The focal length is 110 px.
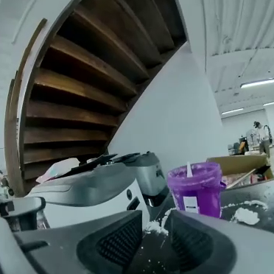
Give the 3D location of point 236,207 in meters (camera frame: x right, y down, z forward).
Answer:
(0.311, 0.216, 0.222)

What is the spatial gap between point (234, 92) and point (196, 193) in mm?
4187

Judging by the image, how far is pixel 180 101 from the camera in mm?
1340

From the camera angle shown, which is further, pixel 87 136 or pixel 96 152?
pixel 96 152

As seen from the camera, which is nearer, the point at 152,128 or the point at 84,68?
the point at 84,68

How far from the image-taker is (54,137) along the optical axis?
111.1 cm

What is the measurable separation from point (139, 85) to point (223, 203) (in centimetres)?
161.6

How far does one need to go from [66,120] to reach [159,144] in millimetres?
1122

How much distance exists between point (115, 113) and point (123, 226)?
5.423 feet

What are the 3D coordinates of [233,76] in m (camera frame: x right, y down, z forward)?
(2.344, -1.686, 2.099)

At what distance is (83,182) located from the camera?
0.379 m

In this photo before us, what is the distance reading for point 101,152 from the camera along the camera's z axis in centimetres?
189.6

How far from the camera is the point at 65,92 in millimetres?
904

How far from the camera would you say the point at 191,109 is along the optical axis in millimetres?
1287

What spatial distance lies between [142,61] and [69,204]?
160.3 cm

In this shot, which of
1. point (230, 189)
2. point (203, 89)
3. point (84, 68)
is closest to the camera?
point (230, 189)

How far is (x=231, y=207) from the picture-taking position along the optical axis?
0.770 feet

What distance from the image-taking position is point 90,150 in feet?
5.712

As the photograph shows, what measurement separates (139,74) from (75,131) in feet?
3.478

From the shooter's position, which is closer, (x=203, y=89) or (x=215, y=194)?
(x=215, y=194)

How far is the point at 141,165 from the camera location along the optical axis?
3.274 ft

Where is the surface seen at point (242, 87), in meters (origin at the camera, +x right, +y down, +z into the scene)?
(2.636, -1.437, 2.057)

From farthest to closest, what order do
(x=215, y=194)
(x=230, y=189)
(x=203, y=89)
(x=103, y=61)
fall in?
(x=203, y=89)
(x=103, y=61)
(x=230, y=189)
(x=215, y=194)
